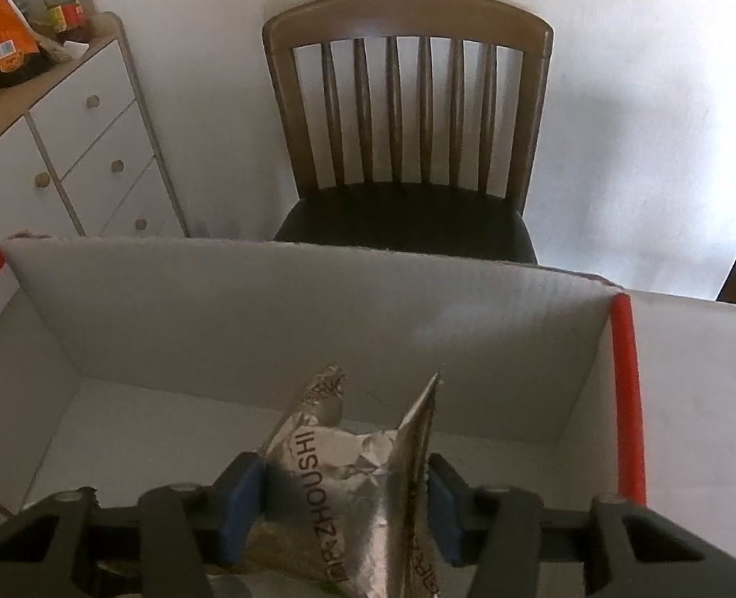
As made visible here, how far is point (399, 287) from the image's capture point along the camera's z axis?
18.8cm

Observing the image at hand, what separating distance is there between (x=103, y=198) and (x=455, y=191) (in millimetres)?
626

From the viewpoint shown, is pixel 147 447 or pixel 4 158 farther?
pixel 4 158

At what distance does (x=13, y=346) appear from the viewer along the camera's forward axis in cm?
22.5

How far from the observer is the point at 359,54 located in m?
0.820

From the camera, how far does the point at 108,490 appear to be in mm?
236

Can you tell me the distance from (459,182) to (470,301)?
804 millimetres

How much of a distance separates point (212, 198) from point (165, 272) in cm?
95.6

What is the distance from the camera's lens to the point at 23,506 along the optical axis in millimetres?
226

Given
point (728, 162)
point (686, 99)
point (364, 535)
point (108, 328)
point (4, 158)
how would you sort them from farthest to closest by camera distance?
point (728, 162)
point (686, 99)
point (4, 158)
point (108, 328)
point (364, 535)

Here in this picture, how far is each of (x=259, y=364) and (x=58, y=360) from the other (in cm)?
12.7

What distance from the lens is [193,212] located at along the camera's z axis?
1136mm

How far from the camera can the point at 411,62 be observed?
2.723 feet

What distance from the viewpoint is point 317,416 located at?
133mm

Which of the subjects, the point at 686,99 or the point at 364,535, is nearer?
the point at 364,535

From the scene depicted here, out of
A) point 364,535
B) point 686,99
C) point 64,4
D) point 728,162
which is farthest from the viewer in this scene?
point 728,162

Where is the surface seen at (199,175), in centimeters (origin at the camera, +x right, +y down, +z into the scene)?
(-35.2, -26.5, 106.0)

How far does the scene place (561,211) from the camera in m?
1.026

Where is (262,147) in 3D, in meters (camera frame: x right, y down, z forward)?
(-0.204, -0.301, 1.000)

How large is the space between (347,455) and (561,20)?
2.832ft

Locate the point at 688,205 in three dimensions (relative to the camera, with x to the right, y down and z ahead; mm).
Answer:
(678, -209, 959)

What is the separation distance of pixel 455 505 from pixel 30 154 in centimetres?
76.2

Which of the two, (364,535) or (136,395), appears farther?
(136,395)
